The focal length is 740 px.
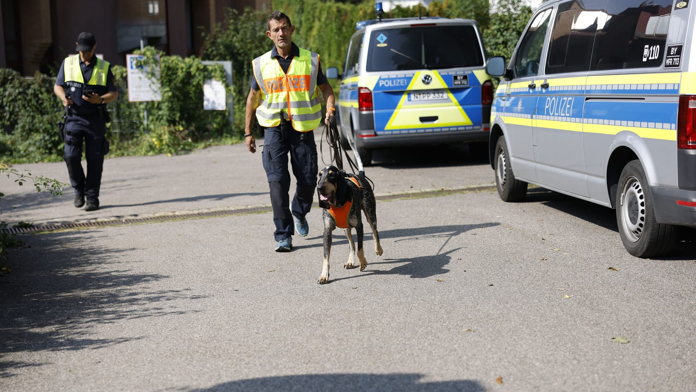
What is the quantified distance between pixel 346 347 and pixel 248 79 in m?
15.1

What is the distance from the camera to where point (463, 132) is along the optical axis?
11.5 meters

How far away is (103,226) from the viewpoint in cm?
833

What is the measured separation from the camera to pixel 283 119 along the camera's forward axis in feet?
21.7

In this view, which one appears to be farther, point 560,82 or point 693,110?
point 560,82

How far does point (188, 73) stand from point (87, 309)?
1203 centimetres

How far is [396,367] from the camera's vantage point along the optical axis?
379 centimetres

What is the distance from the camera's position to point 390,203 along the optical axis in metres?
8.91

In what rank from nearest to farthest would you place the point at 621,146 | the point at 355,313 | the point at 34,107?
1. the point at 355,313
2. the point at 621,146
3. the point at 34,107

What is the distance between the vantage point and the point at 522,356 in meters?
3.87

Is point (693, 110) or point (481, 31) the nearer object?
point (693, 110)

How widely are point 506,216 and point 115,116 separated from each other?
11.0 metres

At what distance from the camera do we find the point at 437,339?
4.19 meters

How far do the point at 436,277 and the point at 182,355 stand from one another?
2151 mm

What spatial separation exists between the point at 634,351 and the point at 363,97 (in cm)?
793

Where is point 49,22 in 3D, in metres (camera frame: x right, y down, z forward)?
(-8.19, -4.76, 20.44)

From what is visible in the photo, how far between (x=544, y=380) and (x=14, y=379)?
267cm

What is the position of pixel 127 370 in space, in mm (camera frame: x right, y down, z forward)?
(-1160, 918, 3914)

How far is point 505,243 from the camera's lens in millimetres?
6566

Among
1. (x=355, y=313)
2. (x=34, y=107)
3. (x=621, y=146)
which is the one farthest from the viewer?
(x=34, y=107)

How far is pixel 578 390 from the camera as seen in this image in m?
3.43

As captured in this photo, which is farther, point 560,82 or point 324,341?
point 560,82

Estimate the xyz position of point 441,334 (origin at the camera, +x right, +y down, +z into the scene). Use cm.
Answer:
(54, 79, 428)
